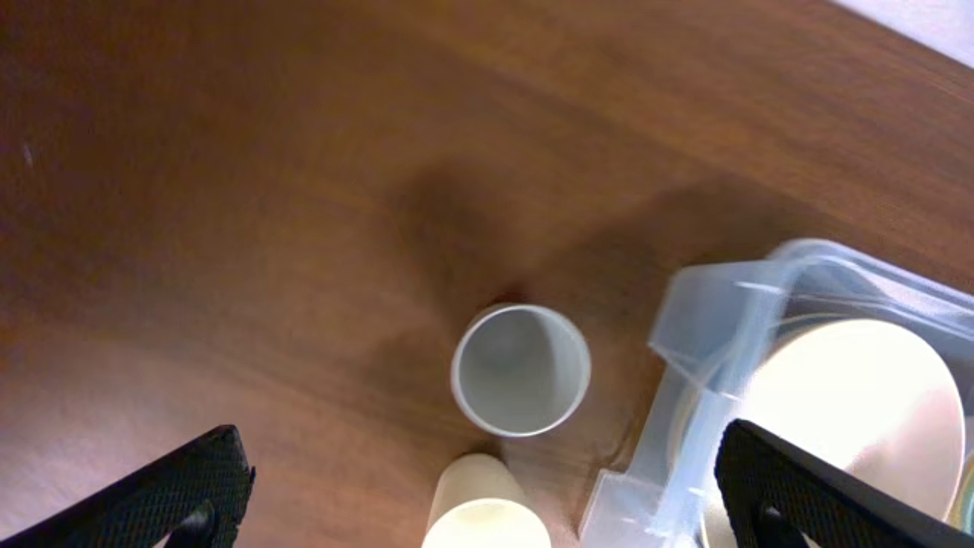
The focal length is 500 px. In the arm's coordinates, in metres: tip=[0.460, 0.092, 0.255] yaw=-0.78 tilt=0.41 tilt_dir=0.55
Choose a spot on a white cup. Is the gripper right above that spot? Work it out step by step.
White cup: at (522, 363)
Going straight down, the gripper lands at: (449, 299)
Offset right in the picture: about 0.053 m
Offset up in the picture: about -0.046 m
Picture right, in the arm's axes = (cos(yaw), sin(yaw)) = (cos(-0.78), sin(-0.78)) = (0.711, -0.703)
Picture up, in the arm's axes = (-sin(yaw), cos(yaw)) = (0.703, 0.711)
Move = offset right * picture right + offset up * picture up = 0.053 * (0.711, -0.703) + (-0.046) * (0.703, 0.711) = (0.005, -0.070) m
New position = tip + move = (0.460, 0.092) + (0.005, -0.070) = (0.465, 0.022) m
Length of the move = sqrt(0.005^2 + (-0.070)^2) = 0.070 m
Lined up (within 0.02 m)? 0.070 >= 0.02, so no
